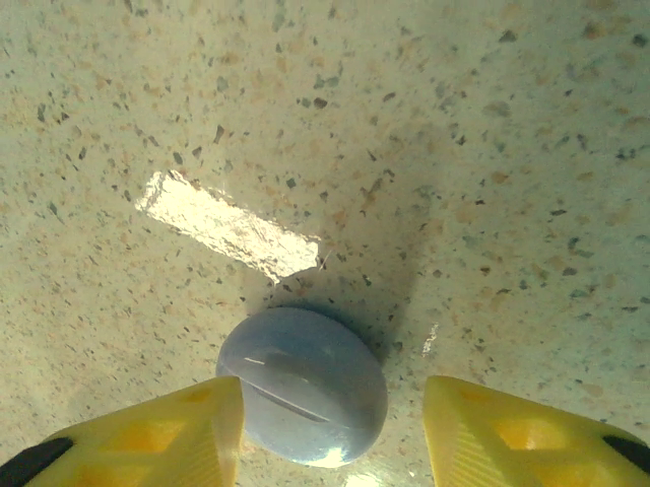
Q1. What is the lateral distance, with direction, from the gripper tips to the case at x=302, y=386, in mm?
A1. 7 mm left

